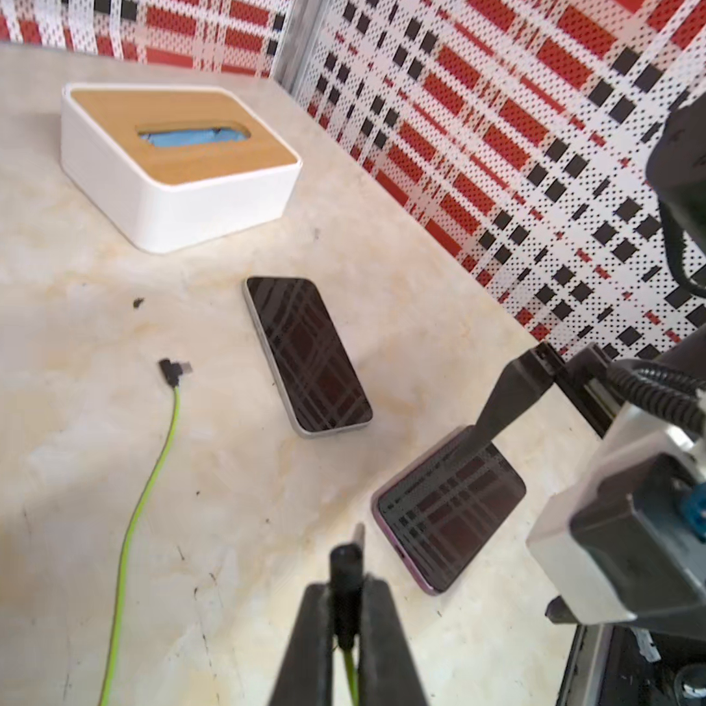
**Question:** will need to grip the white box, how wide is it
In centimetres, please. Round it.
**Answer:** I'd say 20 centimeters.

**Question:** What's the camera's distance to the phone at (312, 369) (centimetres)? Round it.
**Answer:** 35 centimeters.

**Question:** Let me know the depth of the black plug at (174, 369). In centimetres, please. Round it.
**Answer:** Roughly 30 centimeters from the viewpoint.

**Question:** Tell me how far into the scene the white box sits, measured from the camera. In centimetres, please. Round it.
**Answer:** 34 centimeters from the camera.

